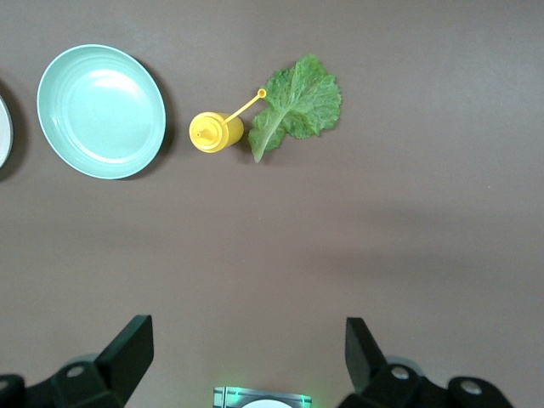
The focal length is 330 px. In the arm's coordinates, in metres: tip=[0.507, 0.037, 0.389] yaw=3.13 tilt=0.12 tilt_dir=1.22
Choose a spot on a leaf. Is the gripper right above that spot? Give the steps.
Leaf: pixel (303, 97)
Where the gripper would land: (274, 186)
Gap right in the image ~ 0.044 m
Gap up in the image ~ 0.140 m
Image right, in the arm's axes = (cos(yaw), sin(yaw)) = (cos(3.13), sin(3.13)) = (-1.000, 0.012)
Image up, in the arm's axes = (-sin(yaw), cos(yaw)) = (-0.012, -1.000)
Move = gap right * image right + gap up * image up = 0.044 * (-1.000, 0.012) + 0.140 * (-0.012, -1.000) = (-0.046, -0.139) m
New position = tip + move = (0.507, 0.037) + (-0.046, -0.139) = (0.461, -0.102) m
Length of the move = sqrt((-0.046)**2 + (-0.139)**2) = 0.146 m
Lined up (within 0.02 m)? 0.146 >= 0.02, so no
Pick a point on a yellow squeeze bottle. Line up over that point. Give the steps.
Yellow squeeze bottle: pixel (214, 131)
Where the gripper would land: (274, 186)
Gap right in the image ~ -0.064 m
Gap up in the image ~ 0.092 m
Image right, in the arm's axes = (cos(yaw), sin(yaw)) = (cos(3.13), sin(3.13)) = (-1.000, 0.012)
Image up, in the arm's axes = (-sin(yaw), cos(yaw)) = (-0.012, -1.000)
Move = gap right * image right + gap up * image up = -0.064 * (-1.000, 0.012) + 0.092 * (-0.012, -1.000) = (0.063, -0.093) m
New position = tip + move = (0.507, 0.037) + (0.063, -0.093) = (0.570, -0.056) m
Length of the move = sqrt(0.063**2 + (-0.093)**2) = 0.112 m
Already lined up (within 0.02 m)? 0.112 >= 0.02, so no
